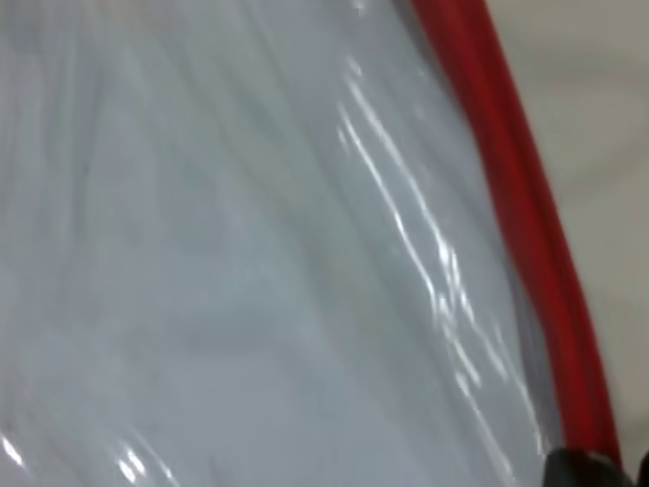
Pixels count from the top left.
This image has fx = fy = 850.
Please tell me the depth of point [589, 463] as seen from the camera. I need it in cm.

Estimated at 12.0 centimetres.

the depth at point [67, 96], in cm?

The depth is 27.9 centimetres.

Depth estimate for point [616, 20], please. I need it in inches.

The depth is 9.5 inches.

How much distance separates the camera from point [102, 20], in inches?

Estimated at 11.1 inches.

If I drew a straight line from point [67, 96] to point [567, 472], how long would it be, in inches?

8.5 inches or so.

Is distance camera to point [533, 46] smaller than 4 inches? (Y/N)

N.

